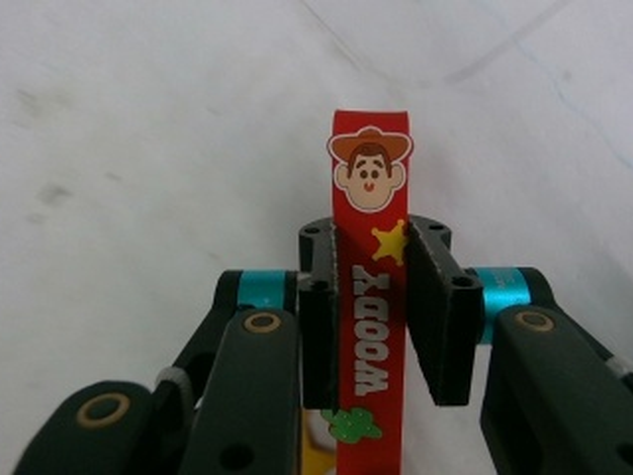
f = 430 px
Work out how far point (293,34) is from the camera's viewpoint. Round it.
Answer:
13 cm.
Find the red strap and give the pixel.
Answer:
(366,187)
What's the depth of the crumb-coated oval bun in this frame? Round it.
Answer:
I'd need a view that shows the crumb-coated oval bun, and this one doesn't.
